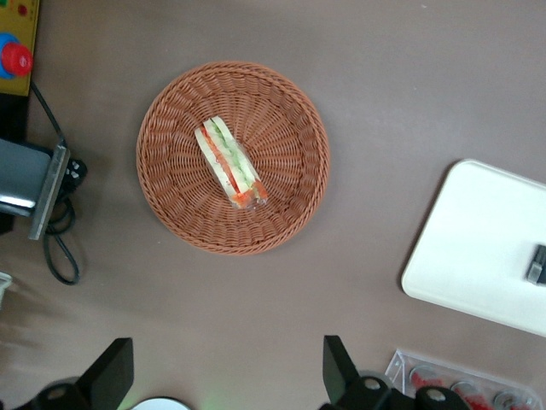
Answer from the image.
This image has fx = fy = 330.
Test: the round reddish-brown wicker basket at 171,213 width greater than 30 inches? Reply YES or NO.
NO
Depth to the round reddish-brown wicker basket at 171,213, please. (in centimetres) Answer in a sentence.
From the viewpoint of this photo, the round reddish-brown wicker basket at 171,213 is 53.5 centimetres away.
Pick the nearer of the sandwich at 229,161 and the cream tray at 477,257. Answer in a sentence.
Checking the sandwich at 229,161 against the cream tray at 477,257, the one with less depth is the sandwich.
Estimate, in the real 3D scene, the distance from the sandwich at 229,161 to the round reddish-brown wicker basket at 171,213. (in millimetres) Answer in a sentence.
As the crow flies, the sandwich at 229,161 to the round reddish-brown wicker basket at 171,213 is 147 millimetres.
